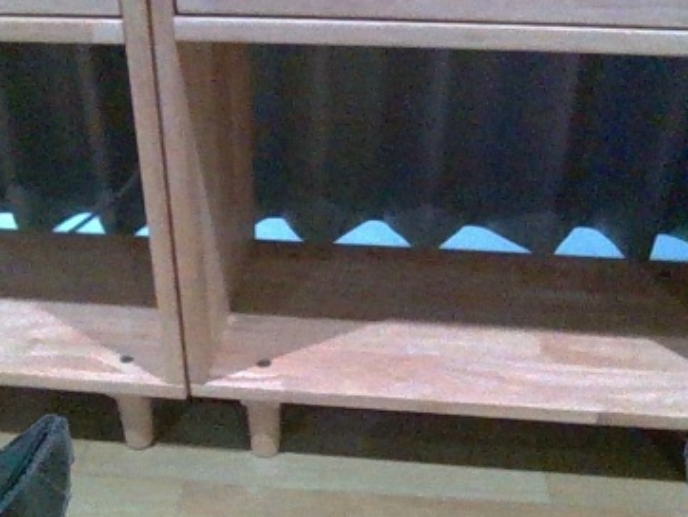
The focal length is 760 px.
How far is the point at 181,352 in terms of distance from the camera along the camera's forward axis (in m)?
0.71

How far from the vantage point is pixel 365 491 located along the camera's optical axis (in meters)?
0.78

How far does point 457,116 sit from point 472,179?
83 mm

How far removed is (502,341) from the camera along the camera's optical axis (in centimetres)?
81.6

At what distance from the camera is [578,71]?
0.88 m

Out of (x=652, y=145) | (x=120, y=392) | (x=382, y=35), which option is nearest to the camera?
(x=382, y=35)

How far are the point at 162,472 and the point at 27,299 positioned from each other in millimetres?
257

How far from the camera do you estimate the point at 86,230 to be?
0.96 meters

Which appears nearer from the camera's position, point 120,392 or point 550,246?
point 120,392

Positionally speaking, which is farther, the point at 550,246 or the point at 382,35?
the point at 550,246

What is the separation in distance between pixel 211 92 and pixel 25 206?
41.8 centimetres

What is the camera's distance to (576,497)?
2.576ft

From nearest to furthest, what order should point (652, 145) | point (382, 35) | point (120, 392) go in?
point (382, 35) → point (120, 392) → point (652, 145)

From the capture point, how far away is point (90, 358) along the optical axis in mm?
768

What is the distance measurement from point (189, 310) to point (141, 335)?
13.7 cm

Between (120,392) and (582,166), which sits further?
(582,166)

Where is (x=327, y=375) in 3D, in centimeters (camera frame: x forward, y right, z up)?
(75.9, -1.7, -11.8)

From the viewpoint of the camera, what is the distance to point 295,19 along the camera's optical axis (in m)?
0.53

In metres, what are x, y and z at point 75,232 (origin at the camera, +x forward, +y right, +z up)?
(0.969, -0.350, 0.033)

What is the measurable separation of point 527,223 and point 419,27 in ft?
1.59

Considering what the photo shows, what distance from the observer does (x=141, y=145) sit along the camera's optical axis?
599mm

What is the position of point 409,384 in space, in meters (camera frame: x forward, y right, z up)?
(0.751, 0.064, -0.125)

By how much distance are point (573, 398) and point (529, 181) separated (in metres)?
0.30
